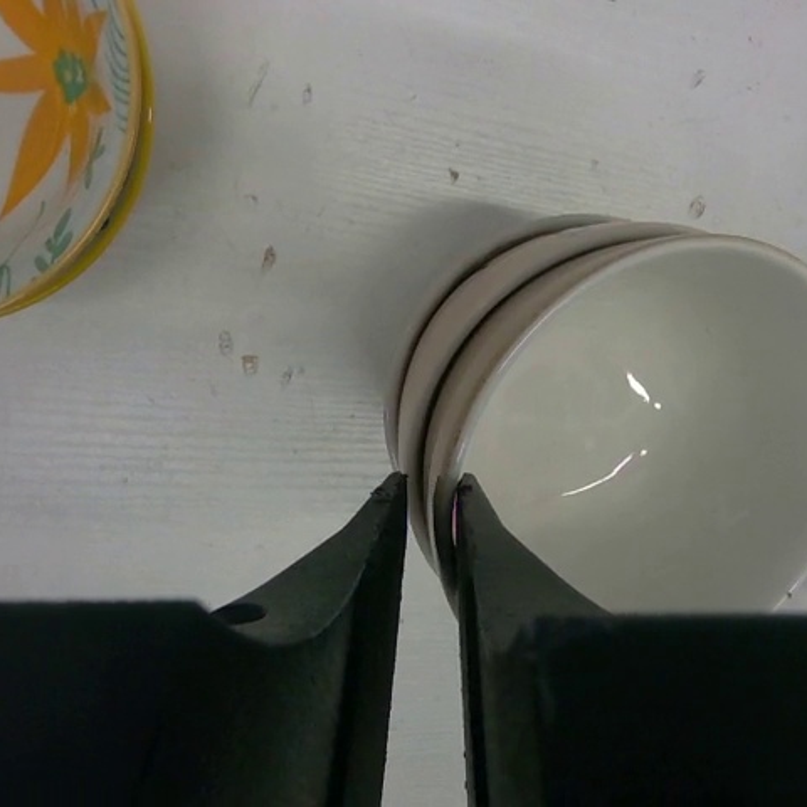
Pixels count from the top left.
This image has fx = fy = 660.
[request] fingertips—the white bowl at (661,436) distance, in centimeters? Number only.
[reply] 9.9
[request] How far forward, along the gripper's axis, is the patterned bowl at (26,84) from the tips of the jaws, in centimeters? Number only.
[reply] 10.4
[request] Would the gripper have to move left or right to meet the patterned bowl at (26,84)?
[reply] left
